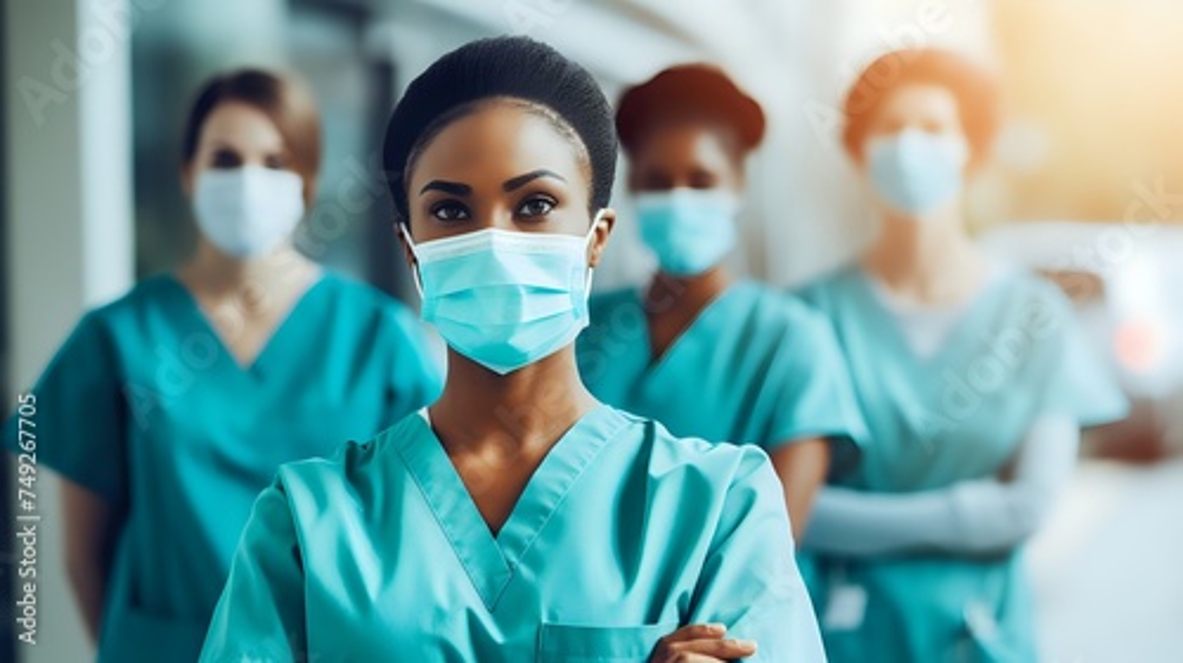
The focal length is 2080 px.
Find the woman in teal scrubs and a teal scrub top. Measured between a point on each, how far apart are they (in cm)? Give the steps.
Woman in teal scrubs: at (703, 306), depth ≈ 213.4 cm
Teal scrub top: at (727, 370), depth ≈ 211.2 cm
Difference across the image ≈ 6.9 cm
Depth difference = 213.4 − 211.2 = 2.2 cm
Total distance = √(difference across the image² + depth difference²) = √(6.9² + 2.2²) = 7.2 cm
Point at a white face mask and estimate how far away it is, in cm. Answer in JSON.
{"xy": [247, 207], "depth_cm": 215.0}
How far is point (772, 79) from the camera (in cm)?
211.7
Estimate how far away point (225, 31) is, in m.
2.22
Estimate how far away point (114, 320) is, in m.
2.21
